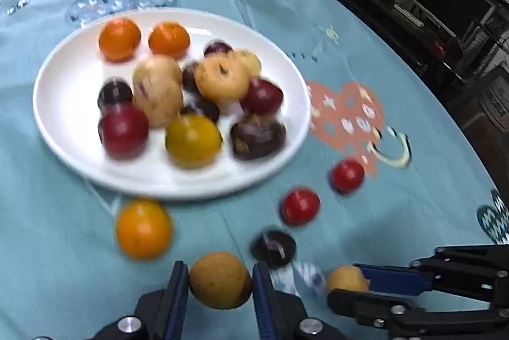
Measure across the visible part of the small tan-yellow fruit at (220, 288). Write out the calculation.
Real size ≈ 2.5 cm
Opposite edges: (218, 252), (222, 310)
Size in the image = √((222 - 218)² + (310 - 252)²) = 58 px
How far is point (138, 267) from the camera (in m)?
0.192
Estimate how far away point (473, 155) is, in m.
0.350
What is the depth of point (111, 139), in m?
0.198
